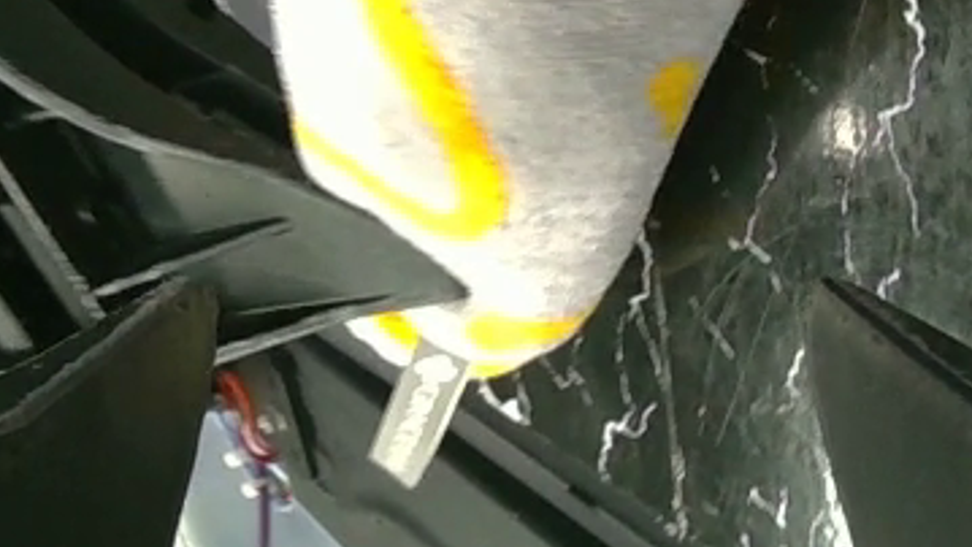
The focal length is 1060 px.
whats the distance gripper tips -> the roll at pixel (510, 47)
approx 0.036 meters
